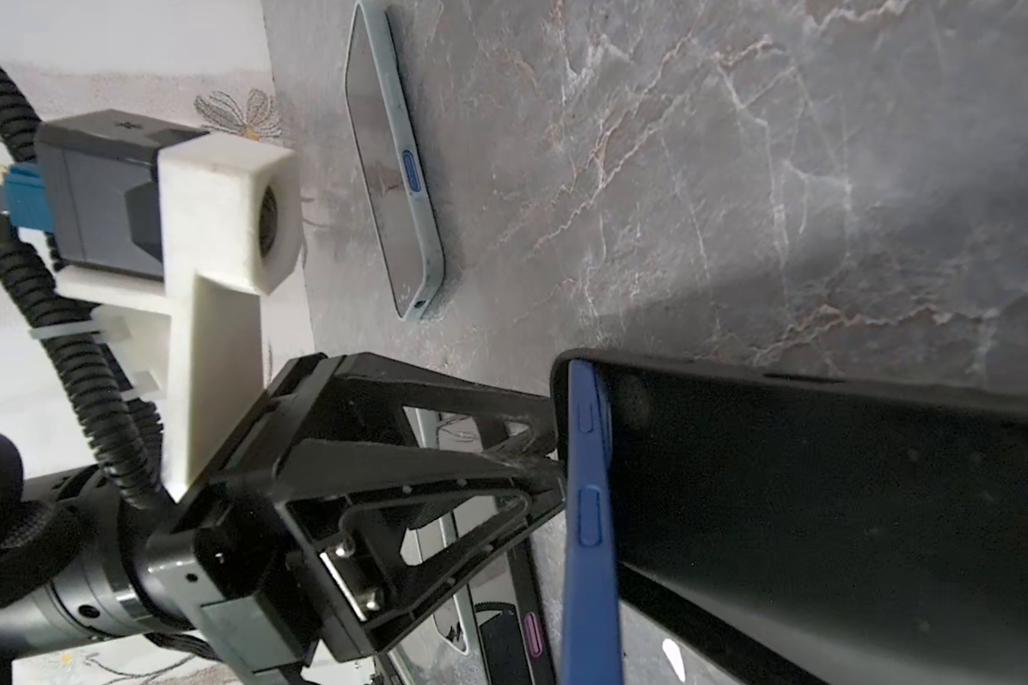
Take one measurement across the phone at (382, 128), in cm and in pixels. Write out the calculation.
True span ≈ 15.5 cm
Endpoints: (355, 12), (425, 309)
Span in pixels = √((425 - 355)² + (309 - 12)²) = 305 px
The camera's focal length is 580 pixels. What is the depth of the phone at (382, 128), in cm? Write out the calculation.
Depth = focal length · true span / span in pixels = 580 · 15.5 / 305 = 29.5 cm
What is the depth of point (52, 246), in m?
0.14
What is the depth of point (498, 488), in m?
0.17
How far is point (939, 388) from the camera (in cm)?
10.2
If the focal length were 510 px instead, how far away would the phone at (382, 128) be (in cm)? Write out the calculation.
Depth = focal length · true span / span in pixels = 510 · 15.5 / 305 = 25.9 cm
